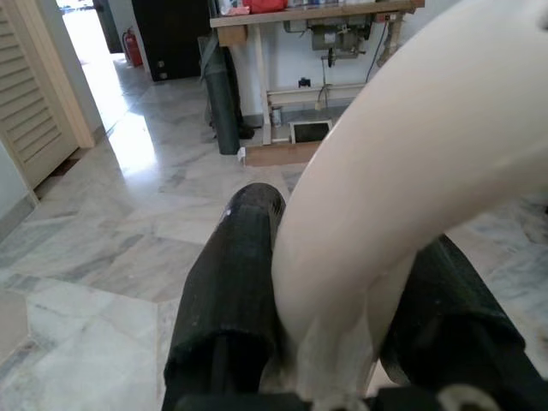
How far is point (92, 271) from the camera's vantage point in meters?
1.208

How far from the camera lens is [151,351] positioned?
3.049 ft

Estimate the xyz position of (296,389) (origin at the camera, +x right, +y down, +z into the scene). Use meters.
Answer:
(0.004, 0.036, 0.067)

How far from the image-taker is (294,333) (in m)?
0.062

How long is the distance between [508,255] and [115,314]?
1237 mm

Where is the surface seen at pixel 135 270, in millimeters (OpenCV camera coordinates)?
(-487, 241, 1196)

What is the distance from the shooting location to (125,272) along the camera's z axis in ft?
3.912

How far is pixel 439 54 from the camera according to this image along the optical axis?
58 millimetres

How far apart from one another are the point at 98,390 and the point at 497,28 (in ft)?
3.460

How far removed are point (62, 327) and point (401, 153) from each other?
1.225 meters

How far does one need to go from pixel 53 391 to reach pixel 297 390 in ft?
3.517

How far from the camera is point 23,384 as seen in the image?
2.915 ft

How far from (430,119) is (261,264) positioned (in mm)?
38

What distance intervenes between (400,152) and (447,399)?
0.146 ft

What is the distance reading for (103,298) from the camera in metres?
1.100

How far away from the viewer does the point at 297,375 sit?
65 mm

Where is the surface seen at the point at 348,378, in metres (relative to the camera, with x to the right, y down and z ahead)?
(0.014, 0.035, 0.067)

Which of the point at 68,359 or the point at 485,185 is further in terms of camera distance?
the point at 68,359

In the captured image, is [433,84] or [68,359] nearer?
[433,84]

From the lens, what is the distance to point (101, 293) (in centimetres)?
111.8

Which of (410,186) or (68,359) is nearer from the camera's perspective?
(410,186)
